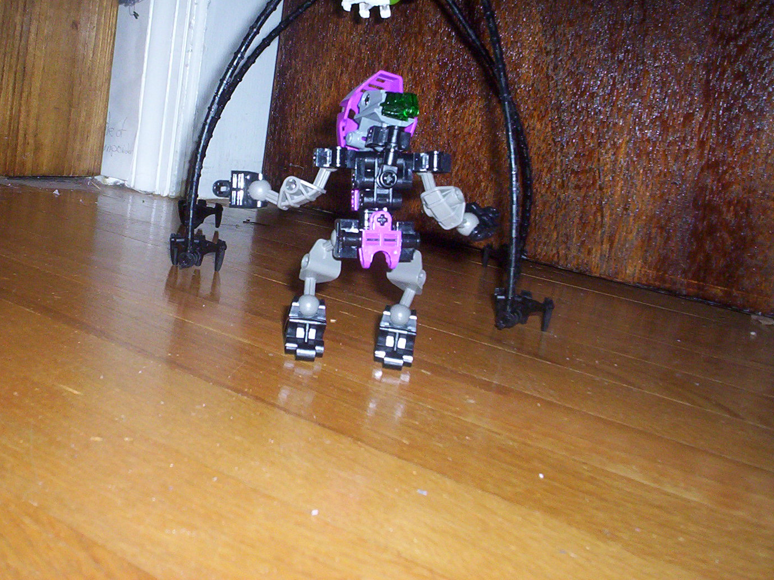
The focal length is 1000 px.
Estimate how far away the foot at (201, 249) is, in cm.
62.0
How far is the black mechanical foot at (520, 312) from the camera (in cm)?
58.3
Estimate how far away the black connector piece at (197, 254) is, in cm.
62.0
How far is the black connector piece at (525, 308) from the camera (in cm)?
58.3
